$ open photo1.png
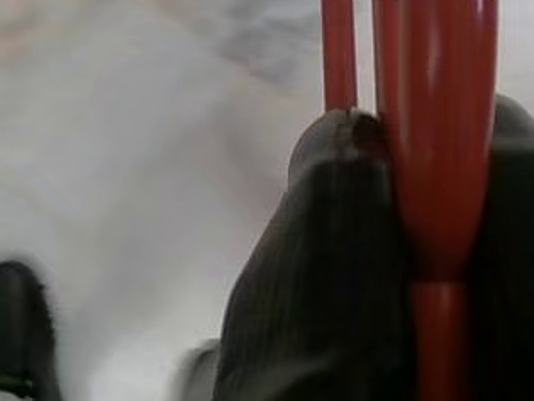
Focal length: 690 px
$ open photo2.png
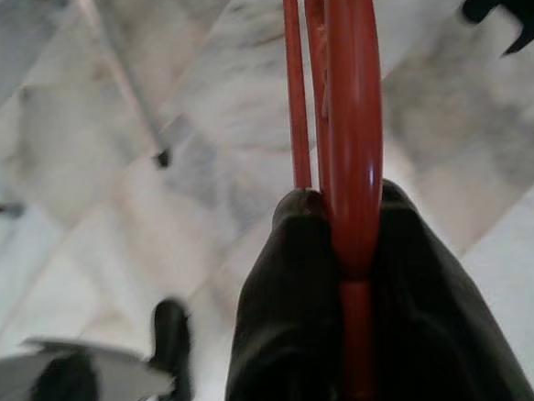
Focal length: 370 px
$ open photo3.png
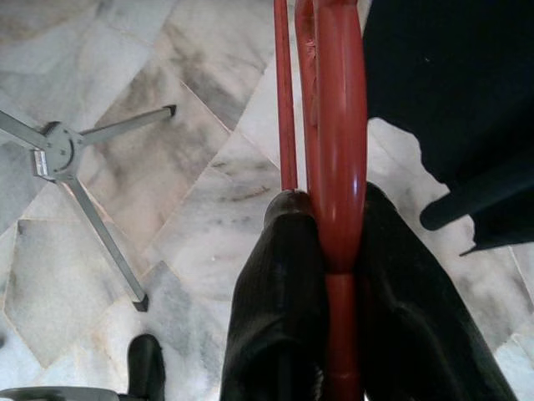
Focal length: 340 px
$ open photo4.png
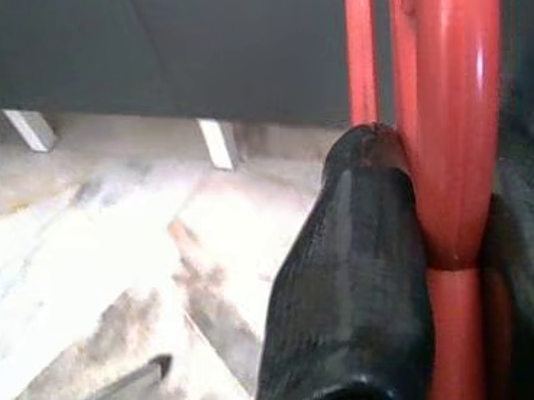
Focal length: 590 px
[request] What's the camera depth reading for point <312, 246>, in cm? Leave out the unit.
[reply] 6.3
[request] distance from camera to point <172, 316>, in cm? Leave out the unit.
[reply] 96.2
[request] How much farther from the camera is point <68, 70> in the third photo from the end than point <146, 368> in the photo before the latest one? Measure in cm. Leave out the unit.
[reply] 18.0
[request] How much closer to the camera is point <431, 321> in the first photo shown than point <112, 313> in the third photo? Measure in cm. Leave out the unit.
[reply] 65.7
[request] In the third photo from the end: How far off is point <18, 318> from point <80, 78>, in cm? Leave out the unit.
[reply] 51.8
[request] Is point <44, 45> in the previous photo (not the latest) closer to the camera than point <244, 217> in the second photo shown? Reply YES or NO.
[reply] NO
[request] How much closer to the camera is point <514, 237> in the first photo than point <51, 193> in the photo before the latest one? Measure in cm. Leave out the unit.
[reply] 76.0
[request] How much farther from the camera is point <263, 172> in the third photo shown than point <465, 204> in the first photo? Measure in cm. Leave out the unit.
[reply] 69.5
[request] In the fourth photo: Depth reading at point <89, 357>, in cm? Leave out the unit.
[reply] 94.8
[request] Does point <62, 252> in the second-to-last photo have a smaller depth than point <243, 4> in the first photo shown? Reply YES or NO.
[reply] NO
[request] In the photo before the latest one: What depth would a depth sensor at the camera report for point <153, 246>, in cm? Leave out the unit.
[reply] 74.9
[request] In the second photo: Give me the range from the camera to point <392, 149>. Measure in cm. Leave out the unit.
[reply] 67.4
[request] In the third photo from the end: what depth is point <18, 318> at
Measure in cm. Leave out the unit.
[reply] 74.4
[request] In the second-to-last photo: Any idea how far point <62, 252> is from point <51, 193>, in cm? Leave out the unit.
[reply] 15.3
